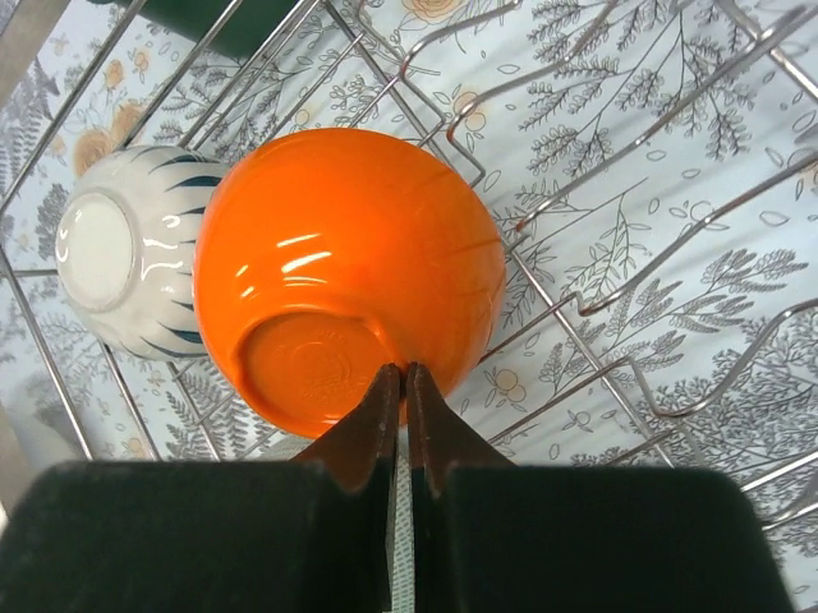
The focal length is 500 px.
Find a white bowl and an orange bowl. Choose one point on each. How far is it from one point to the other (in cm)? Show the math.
White bowl: at (132, 220), depth ≈ 21.4 cm
Orange bowl: at (348, 261), depth ≈ 13.8 cm
Gap across the image ≈ 10.5 cm
Depth gap = 21.4 - 13.8 = 7.6 cm
Straight-line distance = √(gap across the image² + depth gap²) = √(10.5² + 7.6²) = 13.0 cm
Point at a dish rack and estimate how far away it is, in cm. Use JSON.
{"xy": [436, 128], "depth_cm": 24.0}
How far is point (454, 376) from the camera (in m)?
0.167
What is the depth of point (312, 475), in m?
0.035
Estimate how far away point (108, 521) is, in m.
0.032
